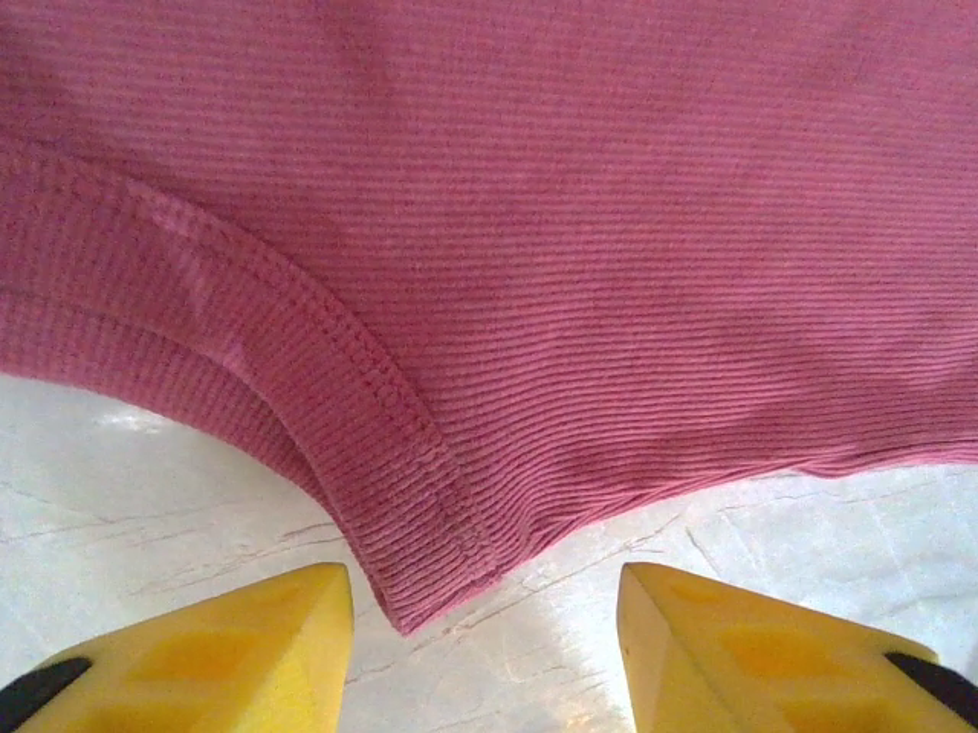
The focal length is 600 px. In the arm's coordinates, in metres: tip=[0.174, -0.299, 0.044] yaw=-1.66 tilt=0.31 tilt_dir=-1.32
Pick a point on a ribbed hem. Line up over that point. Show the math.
Ribbed hem: pixel (141, 301)
Where the gripper would land: (460, 539)
Error right in the picture: about -0.044 m
Error up in the picture: about 0.045 m
Picture right, in the arm's axes = (cos(yaw), sin(yaw)) = (cos(-1.66), sin(-1.66)) = (-0.089, -0.996)
Picture up, in the arm's axes = (-sin(yaw), cos(yaw)) = (0.996, -0.089)
Move = error right * picture right + error up * picture up = -0.044 * (-0.089, -0.996) + 0.045 * (0.996, -0.089) = (0.049, 0.040) m
Target = tip + move = (0.174, -0.299) + (0.049, 0.040) = (0.223, -0.259) m
Length of the move = sqrt(0.049^2 + 0.040^2) = 0.063 m
Lined up before the move (within 0.02 m)? 0.063 >= 0.02, so no
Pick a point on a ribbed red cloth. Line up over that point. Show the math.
Ribbed red cloth: pixel (517, 274)
Where the gripper would land: (460, 539)
Error right in the picture: about 0.013 m
Error up in the picture: about 0.045 m
Picture right, in the arm's axes = (cos(yaw), sin(yaw)) = (cos(-1.66), sin(-1.66)) = (-0.089, -0.996)
Picture up, in the arm's axes = (-sin(yaw), cos(yaw)) = (0.996, -0.089)
Move = error right * picture right + error up * picture up = 0.013 * (-0.089, -0.996) + 0.045 * (0.996, -0.089) = (0.044, -0.017) m
Target = tip + move = (0.174, -0.299) + (0.044, -0.017) = (0.218, -0.316) m
Length of the move = sqrt(0.044^2 + (-0.017)^2) = 0.047 m
Lined up before the move (within 0.02 m)? 0.047 >= 0.02, so no
